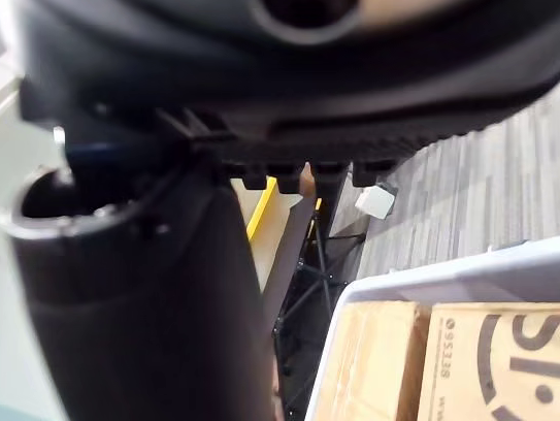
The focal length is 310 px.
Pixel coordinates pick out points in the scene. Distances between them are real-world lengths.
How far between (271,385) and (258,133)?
0.061 m

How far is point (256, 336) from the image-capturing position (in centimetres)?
7.1

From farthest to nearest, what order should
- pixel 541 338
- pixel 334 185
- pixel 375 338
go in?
pixel 375 338 → pixel 541 338 → pixel 334 185

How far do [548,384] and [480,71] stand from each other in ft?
0.591

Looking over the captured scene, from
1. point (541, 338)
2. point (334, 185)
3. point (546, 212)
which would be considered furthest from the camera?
point (546, 212)

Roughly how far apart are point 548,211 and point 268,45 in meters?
0.986

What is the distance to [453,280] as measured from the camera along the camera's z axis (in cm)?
22.9

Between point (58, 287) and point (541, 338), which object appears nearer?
point (58, 287)

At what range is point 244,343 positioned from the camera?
6.8 cm

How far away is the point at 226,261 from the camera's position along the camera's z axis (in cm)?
6.5

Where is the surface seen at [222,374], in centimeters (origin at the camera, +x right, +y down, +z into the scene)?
(-1.2, 3.3, 6.3)

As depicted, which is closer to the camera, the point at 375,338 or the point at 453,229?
the point at 375,338

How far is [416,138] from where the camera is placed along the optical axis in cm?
6.5

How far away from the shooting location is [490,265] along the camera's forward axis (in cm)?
20.5

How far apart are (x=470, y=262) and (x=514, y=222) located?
2.593ft

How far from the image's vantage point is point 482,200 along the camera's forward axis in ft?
3.134

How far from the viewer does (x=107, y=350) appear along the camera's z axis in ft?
0.182

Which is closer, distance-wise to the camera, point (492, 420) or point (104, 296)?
point (104, 296)

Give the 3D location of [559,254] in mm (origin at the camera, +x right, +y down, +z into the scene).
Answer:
(154, 24, 172)

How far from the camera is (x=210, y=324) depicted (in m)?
0.061

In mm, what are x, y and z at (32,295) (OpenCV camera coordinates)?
(-42, 14, 52)

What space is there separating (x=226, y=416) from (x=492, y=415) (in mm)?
181
